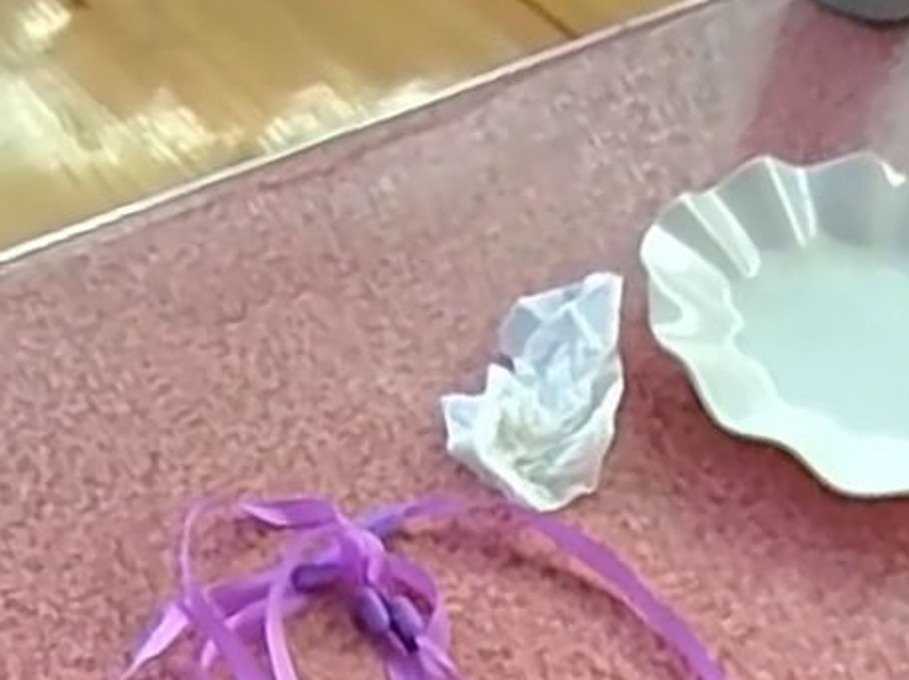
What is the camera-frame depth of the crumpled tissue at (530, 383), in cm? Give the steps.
Edges: (545, 290), (545, 512)
Actual size across the view ≈ 8.2 cm
Size in the image = 512 - 290 = 222 px
Focal length ≈ 1420 px
Distance from the camera = focal length * actual size / size in the image = 1420 * 8.2 / 222 = 52.5 cm
